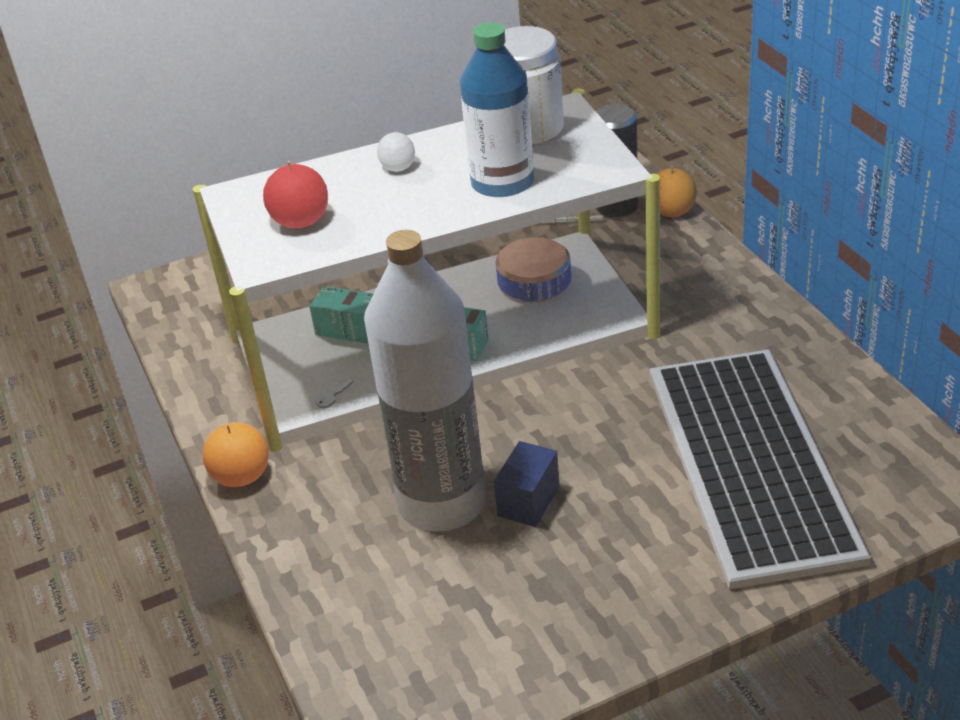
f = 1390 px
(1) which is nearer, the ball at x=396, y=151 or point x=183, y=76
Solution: Checking the ball at x=396, y=151 against point x=183, y=76, the one with less depth is the ball at x=396, y=151.
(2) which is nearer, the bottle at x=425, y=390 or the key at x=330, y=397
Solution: Checking the bottle at x=425, y=390 against the key at x=330, y=397, the one with less depth is the bottle.
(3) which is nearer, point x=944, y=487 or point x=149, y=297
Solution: Checking point x=944, y=487 against point x=149, y=297, the one with less depth is point x=944, y=487.
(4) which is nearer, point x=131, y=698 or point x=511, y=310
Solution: Checking point x=131, y=698 against point x=511, y=310, the one with less depth is point x=511, y=310.
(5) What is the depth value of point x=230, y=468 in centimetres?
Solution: Point x=230, y=468 sits 137 centimeters from the camera.
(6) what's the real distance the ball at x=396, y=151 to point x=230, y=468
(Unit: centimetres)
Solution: The actual distance between the ball at x=396, y=151 and point x=230, y=468 is close to 36 centimeters.
